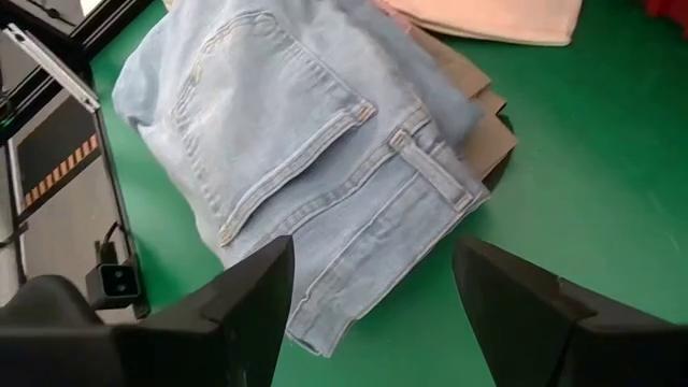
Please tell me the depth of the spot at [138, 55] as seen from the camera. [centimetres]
36.6 centimetres

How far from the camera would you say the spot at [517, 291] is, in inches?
2.9 inches

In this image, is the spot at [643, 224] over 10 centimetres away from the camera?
yes

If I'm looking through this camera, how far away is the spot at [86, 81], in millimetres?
610 millimetres

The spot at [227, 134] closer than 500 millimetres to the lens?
yes

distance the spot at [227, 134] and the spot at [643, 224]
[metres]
0.329 metres

